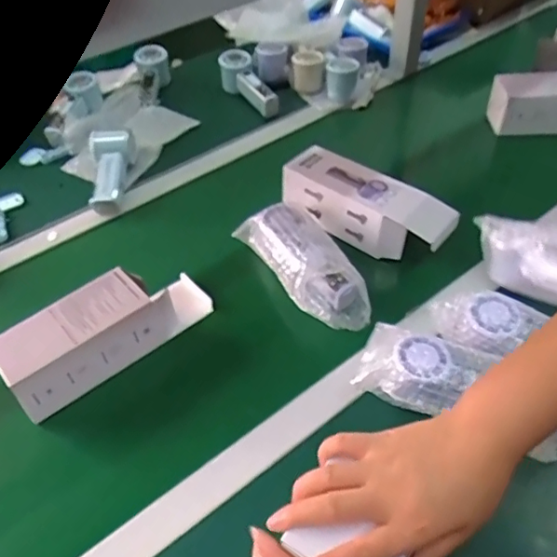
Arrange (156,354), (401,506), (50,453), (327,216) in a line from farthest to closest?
1. (327,216)
2. (156,354)
3. (50,453)
4. (401,506)

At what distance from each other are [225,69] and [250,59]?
0.170 ft

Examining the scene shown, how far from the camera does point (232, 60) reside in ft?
3.33

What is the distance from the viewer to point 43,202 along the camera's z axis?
2.776ft

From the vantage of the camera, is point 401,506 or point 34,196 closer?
point 401,506

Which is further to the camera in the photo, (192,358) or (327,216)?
(327,216)

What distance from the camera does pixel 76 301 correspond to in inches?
23.93

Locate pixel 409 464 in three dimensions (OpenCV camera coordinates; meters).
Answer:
(0.080, 0.113, 0.337)

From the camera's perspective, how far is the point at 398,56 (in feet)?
3.46

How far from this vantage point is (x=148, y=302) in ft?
2.01

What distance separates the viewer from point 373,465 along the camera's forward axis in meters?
0.34

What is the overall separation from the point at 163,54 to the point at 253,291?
57.3 cm

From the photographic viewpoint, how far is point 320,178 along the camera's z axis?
74.3 centimetres

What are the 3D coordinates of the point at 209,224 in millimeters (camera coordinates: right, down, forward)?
(-117, -90, 931)

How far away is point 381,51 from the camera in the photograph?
1.13 meters

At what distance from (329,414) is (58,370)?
0.928 feet

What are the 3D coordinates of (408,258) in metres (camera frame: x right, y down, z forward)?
(0.167, -0.026, 0.710)

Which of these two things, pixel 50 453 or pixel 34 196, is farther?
pixel 34 196

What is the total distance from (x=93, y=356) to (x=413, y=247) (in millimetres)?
399

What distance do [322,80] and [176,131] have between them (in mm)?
288

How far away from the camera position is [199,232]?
0.92 m

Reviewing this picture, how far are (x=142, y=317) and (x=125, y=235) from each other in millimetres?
264

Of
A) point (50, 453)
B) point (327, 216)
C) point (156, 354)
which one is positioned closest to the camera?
point (50, 453)
